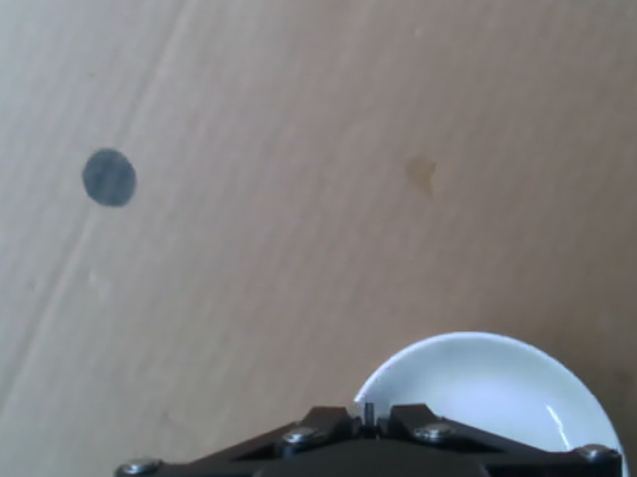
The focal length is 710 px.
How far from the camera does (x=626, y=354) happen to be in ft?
0.867

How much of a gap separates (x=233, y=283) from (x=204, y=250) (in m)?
0.017

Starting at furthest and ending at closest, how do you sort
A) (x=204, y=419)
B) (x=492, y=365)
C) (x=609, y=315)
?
(x=204, y=419) > (x=609, y=315) > (x=492, y=365)

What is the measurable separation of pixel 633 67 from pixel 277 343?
174 millimetres

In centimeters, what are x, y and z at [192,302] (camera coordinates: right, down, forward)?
(-4.9, 2.5, 28.5)

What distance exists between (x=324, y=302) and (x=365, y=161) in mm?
57

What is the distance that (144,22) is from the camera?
286 mm

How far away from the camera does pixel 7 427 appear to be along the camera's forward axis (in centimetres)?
29.5

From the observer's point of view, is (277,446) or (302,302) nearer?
(277,446)

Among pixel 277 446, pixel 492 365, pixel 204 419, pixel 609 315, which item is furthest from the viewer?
pixel 204 419

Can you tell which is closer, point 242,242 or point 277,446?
point 277,446

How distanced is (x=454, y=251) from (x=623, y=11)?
0.113 m

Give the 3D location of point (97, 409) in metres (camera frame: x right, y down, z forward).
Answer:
(-0.086, 0.067, 0.290)

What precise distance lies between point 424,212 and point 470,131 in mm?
36

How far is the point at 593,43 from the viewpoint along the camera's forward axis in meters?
0.266

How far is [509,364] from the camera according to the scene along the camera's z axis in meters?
0.242

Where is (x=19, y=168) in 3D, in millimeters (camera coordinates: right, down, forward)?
(-117, -28, 293)

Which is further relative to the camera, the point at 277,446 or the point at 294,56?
the point at 294,56

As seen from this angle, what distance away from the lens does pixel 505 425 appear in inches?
9.69

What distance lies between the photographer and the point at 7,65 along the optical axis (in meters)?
0.293

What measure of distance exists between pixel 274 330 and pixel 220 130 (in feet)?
0.266

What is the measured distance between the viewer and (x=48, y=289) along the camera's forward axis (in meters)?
0.292

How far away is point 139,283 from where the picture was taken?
0.943 ft
